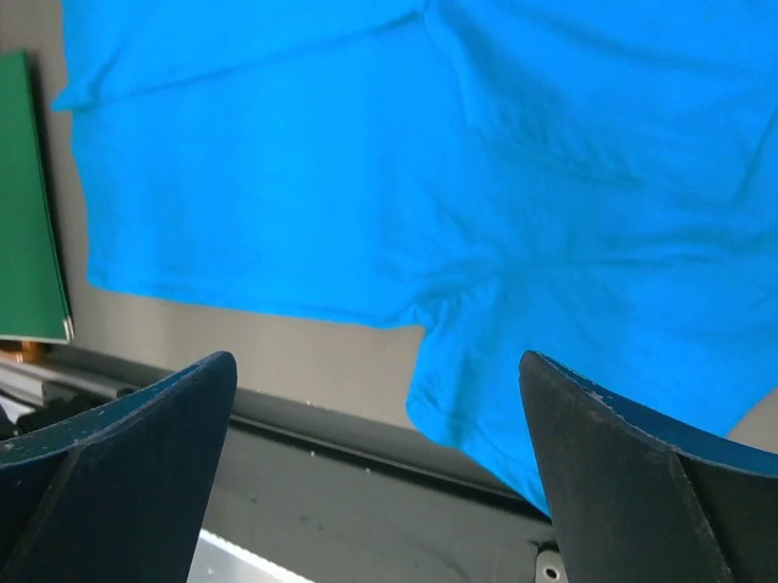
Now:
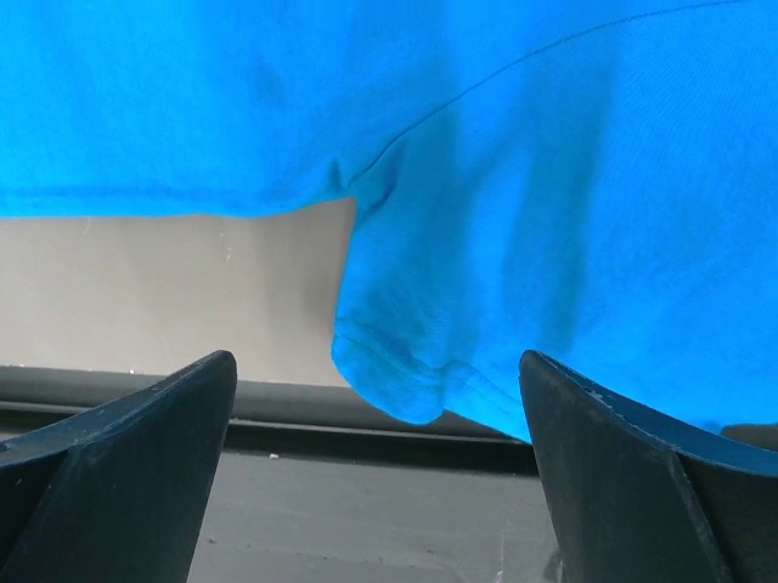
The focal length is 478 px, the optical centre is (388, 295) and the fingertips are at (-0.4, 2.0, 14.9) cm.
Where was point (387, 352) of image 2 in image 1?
[428, 402]
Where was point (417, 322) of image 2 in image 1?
[442, 386]
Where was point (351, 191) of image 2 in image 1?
[421, 322]
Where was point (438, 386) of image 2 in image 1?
[450, 424]
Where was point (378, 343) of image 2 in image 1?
[426, 397]
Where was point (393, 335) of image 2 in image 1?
[432, 394]
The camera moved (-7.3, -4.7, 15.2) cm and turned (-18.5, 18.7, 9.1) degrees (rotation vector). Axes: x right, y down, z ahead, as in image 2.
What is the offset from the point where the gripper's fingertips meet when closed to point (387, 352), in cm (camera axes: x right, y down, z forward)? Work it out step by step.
Same point in image 1: (428, 402)
Lens distortion: small
Corrected for the turn = (428, 402) rotated by (18.5, -18.7, -9.1) degrees = (274, 251)
Shift in x = 274 − 387 = -113 px
Pixels from centre = 274 − 388 = -114 px
Depth = (focal length × move right − pixels from centre × move ahead) / shift = (478 × (-7.3) − (-114) × 15.2) / (-113) = (-3489.4 − (-1732.8)) / (-113) = -1756.6 / (-113) = 15.5 cm
Right of the camera = (x − centre x) × depth / focal length = (387 − 388) × 15.5 / 478 = 0.0 cm
Down from the camera = (y − centre y) × depth / focal length = (352 − 295) × 15.5 / 478 = 1.8 cm
From the fingertips = (right, down, depth) − fingertips = (0.0, 1.8, 15.5) − (-0.4, 2.0, 14.9) = (0.4, -0.2, 0.6) cm
Is that point where the fingertips would close? maybe
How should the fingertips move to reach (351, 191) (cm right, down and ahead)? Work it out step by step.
Same point in image 1: (421, 322)
Lens distortion: small
Corrected for the turn = (421, 322) rotated by (18.5, -18.7, -9.1) degrees = (251, 169)
Shift in x = 251 − 351 = -100 px
Pixels from centre = 251 − 388 = -137 px
Depth = (focal length × move right − pixels from centre × move ahead) / shift = (478 × (-7.3) − (-137) × 15.2) / (-100) = (-3489.4 − (-2082.4)) / (-100) = -1407 / (-100) = 14.1 cm
Right of the camera = (x − centre x) × depth / focal length = (351 − 388) × 14.1 / 478 = -1.1 cm
Down from the camera = (y − centre y) × depth / focal length = (191 − 295) × 14.1 / 478 = -3.1 cm
From the fingertips = (right, down, depth) − fingertips = (-1.1, -3.1, 14.1) − (-0.4, 2.0, 14.9) = (-0.7, -5.1, -0.8) cm
Is that point where the fingertips would close? no
